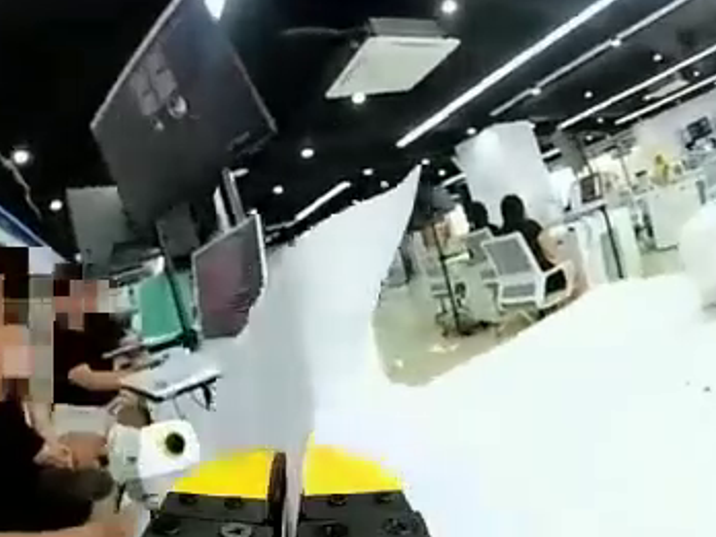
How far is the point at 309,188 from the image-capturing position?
565.5 cm

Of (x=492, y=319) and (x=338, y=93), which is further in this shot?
(x=492, y=319)

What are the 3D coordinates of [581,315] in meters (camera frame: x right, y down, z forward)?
(0.494, 0.105, 0.860)

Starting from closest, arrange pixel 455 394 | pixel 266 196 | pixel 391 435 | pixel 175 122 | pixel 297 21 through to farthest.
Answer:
pixel 391 435 → pixel 455 394 → pixel 175 122 → pixel 297 21 → pixel 266 196

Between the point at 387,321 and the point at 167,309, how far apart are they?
13.659ft

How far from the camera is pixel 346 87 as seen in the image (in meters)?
3.55

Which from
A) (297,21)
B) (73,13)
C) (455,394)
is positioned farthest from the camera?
(297,21)

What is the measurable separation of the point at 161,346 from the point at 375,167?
14.984ft

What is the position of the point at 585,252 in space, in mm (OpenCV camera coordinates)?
(1910, -119, 3267)

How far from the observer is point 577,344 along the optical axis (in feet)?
2.29

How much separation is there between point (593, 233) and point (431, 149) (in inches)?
115.21

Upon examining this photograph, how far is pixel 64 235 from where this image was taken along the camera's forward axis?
489.7 cm

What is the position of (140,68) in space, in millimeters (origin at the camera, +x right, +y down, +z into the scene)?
(-468, -449, 802)

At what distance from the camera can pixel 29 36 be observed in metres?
1.86

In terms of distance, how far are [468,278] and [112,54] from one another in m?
3.96

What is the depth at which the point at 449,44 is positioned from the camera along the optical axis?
3188mm

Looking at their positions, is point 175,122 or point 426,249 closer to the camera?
point 175,122

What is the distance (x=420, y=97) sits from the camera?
4.72 meters

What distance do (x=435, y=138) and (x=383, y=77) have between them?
2.28m

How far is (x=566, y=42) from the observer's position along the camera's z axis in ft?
13.40

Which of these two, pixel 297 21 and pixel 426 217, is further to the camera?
pixel 426 217

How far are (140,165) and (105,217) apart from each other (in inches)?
30.29

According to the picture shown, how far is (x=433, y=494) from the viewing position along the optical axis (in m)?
0.39
